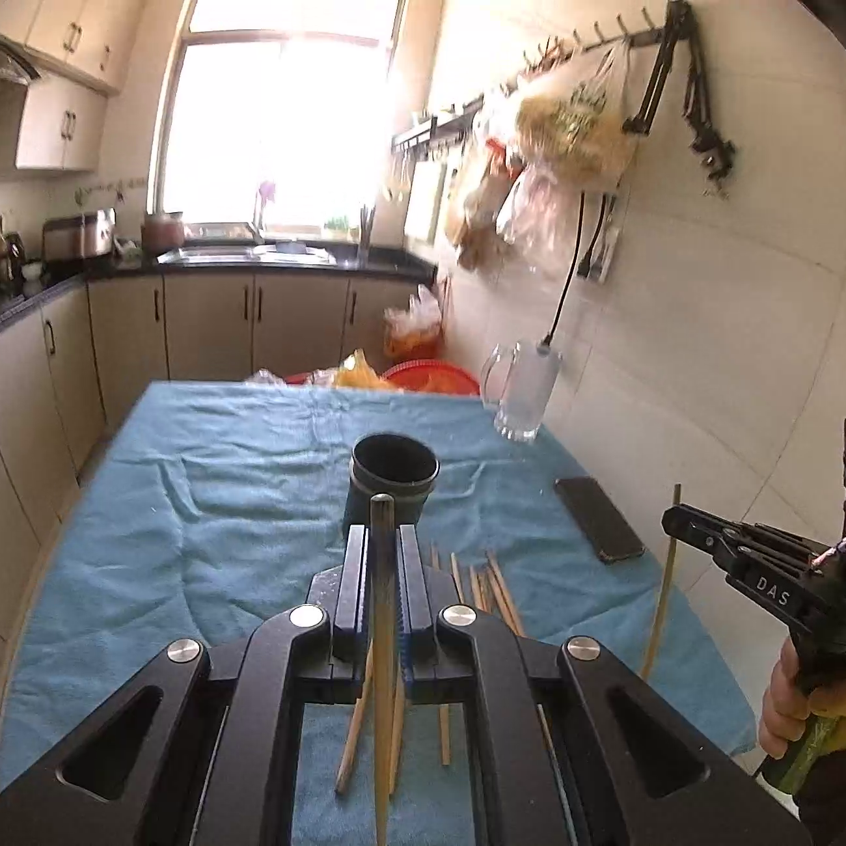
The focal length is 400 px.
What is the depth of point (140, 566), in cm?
31.4
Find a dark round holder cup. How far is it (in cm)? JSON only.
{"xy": [387, 462], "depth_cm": 40.0}
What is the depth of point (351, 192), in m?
1.824
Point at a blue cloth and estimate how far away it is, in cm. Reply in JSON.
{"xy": [203, 527], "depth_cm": 37.7}
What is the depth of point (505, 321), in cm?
103.3
